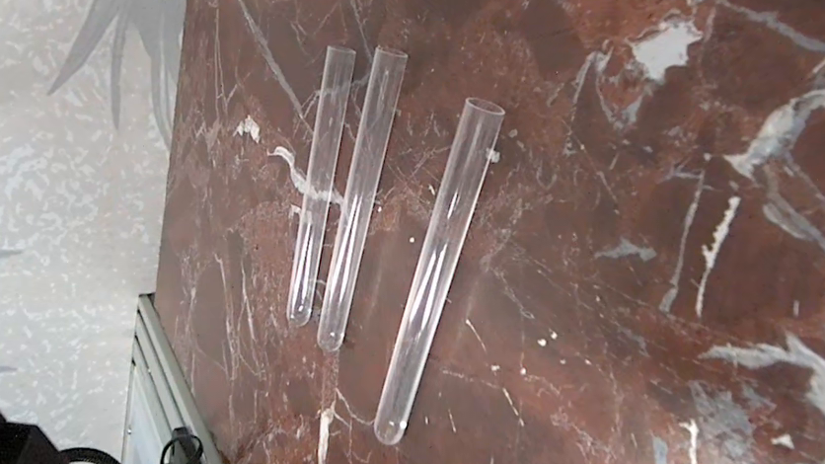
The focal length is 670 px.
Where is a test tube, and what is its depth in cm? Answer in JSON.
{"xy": [473, 145], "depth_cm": 25.5}
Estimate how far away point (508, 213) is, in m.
0.245
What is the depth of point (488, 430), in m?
0.249
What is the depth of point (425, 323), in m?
0.285
